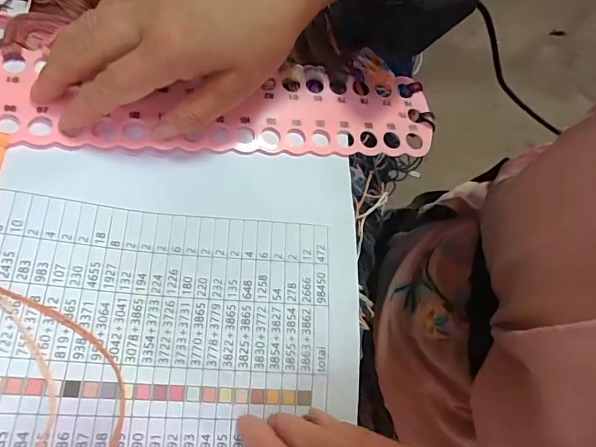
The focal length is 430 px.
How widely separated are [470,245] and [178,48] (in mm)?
280

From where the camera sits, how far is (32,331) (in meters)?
0.18

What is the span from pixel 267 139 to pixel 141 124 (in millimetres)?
73

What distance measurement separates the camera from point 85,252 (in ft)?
0.68

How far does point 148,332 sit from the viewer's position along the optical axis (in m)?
0.21

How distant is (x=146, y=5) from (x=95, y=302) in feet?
0.49

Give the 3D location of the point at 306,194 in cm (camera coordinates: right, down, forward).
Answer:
(0.4, -1.7, 25.0)

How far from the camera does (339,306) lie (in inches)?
9.04

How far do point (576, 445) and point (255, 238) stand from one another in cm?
17.2

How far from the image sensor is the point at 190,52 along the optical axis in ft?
0.64

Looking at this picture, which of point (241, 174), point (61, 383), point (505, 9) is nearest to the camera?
point (61, 383)

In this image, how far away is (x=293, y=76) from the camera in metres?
0.27

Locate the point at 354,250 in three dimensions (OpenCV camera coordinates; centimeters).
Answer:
(3.1, 1.5, 24.6)

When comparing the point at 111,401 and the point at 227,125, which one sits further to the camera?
the point at 227,125

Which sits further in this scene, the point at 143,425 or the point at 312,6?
the point at 312,6

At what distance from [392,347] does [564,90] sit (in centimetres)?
147.2

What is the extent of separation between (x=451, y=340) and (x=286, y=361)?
0.18 metres

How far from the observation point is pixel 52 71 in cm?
20.2

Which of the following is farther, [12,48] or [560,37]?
[560,37]

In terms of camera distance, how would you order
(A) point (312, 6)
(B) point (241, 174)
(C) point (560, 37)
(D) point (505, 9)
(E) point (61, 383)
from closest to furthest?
(E) point (61, 383) → (A) point (312, 6) → (B) point (241, 174) → (D) point (505, 9) → (C) point (560, 37)

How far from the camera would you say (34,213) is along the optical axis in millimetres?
200

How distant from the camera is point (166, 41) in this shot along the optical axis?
0.19 m

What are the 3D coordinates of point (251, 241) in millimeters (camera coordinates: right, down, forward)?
(-26, 9, 231)
